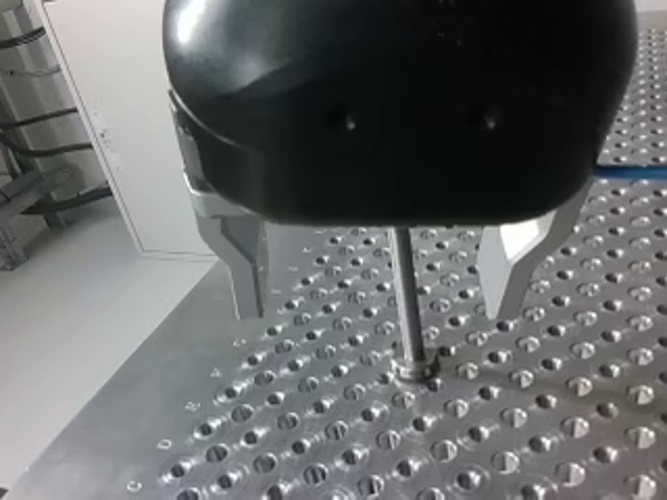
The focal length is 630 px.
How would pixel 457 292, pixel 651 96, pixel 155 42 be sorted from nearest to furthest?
pixel 457 292 < pixel 651 96 < pixel 155 42

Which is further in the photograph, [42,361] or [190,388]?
[42,361]

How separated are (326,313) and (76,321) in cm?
145.7

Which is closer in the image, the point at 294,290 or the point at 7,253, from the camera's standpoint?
the point at 294,290

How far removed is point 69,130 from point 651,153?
6.126ft

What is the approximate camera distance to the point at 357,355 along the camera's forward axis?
0.874ft

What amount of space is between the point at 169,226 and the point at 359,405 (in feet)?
5.06

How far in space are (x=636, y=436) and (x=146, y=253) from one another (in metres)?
1.72

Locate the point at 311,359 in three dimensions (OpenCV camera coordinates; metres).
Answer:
(-0.009, 0.047, 0.270)

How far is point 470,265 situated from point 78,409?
121.6cm

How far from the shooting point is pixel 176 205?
166.1 centimetres

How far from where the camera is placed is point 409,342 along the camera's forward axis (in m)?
0.24

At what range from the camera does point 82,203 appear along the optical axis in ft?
6.52

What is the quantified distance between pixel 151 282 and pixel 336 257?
4.735 ft

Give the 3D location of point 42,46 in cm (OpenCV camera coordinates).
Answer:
(-81.7, -57.1, 179.4)

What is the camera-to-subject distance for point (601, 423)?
8.48 inches

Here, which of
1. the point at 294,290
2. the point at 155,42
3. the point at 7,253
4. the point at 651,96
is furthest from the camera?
the point at 7,253

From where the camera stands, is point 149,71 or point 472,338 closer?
point 472,338

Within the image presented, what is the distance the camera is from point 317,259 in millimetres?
339

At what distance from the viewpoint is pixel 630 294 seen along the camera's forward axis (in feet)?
0.89

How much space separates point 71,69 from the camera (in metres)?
1.53

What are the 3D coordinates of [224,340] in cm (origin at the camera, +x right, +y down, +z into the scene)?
(-5.0, 4.2, 29.1)

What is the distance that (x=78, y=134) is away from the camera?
1932mm
